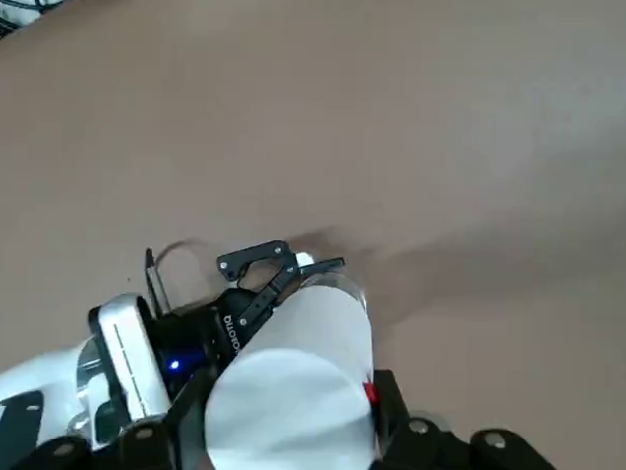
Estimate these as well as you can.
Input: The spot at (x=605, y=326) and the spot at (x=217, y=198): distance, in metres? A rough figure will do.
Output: Best guess: 0.37 metres.
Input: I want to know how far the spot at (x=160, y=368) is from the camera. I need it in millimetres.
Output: Roughly 291 millimetres.
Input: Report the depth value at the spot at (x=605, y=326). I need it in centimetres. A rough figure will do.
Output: Somewhere near 34 centimetres.
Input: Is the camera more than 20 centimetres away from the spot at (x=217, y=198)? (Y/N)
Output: Y.
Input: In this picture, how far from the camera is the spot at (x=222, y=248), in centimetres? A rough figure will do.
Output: I'd say 40 centimetres.
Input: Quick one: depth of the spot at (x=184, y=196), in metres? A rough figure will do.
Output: Looks like 0.40 metres.
